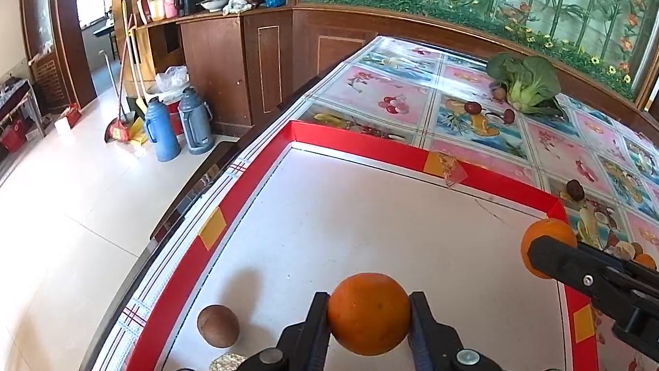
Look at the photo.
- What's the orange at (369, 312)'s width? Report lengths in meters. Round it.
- 0.03 meters
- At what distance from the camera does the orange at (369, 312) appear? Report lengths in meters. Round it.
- 0.10 meters
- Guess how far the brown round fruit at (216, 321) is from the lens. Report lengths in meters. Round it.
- 0.13 meters
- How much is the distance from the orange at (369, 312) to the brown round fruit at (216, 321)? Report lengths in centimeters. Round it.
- 9 centimeters
